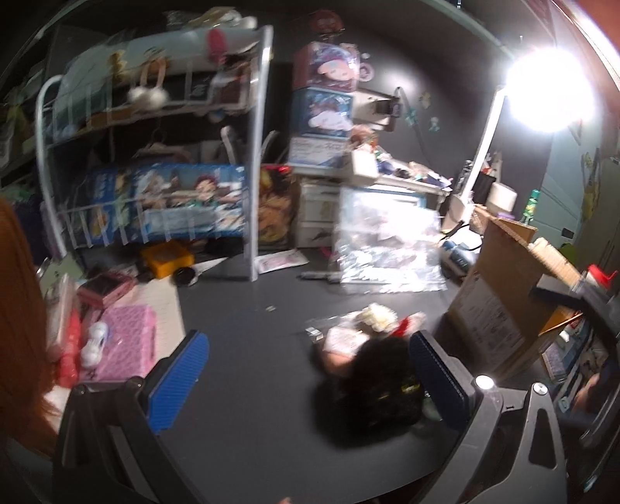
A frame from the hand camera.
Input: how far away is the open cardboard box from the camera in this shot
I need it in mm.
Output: ~210 mm
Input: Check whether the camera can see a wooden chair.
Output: no
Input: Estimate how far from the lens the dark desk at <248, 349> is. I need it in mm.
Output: ~258 mm
